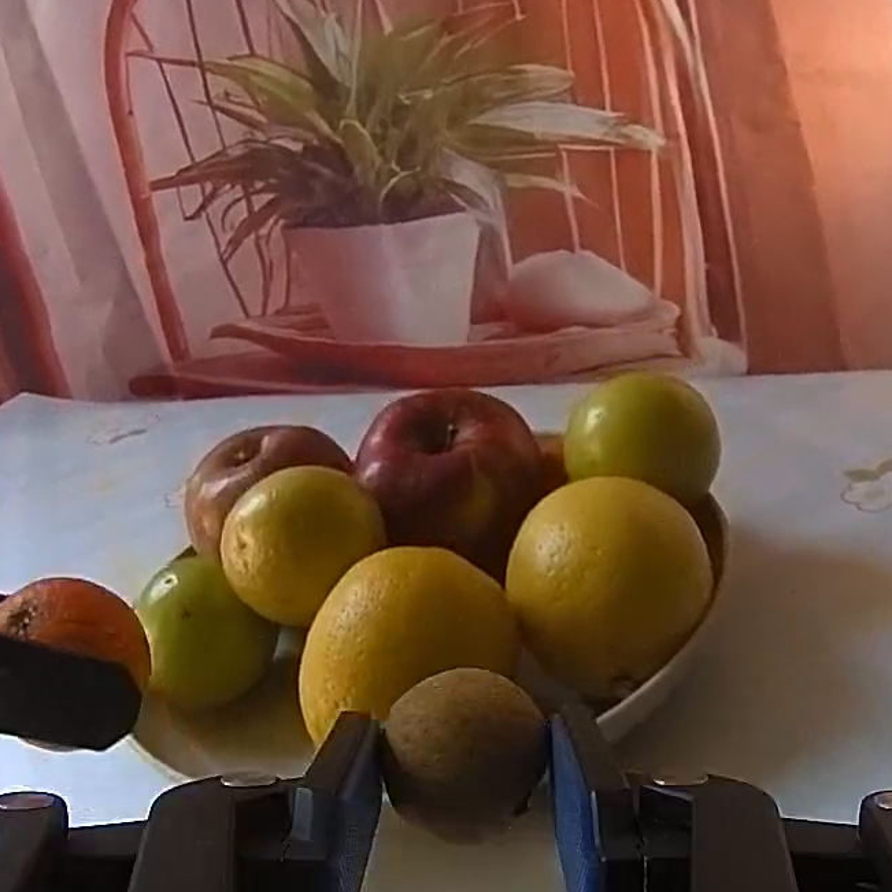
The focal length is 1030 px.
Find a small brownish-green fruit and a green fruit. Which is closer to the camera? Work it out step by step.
Small brownish-green fruit: at (461, 737), depth ≈ 13.0 cm
Green fruit: at (210, 639), depth ≈ 29.3 cm
Comparison: 13.0 < 29.3
Closer to the camera: small brownish-green fruit
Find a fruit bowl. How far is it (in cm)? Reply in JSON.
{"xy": [255, 732], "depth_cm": 29.5}
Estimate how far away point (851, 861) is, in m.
0.085
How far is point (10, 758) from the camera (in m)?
0.316
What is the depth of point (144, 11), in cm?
60.1
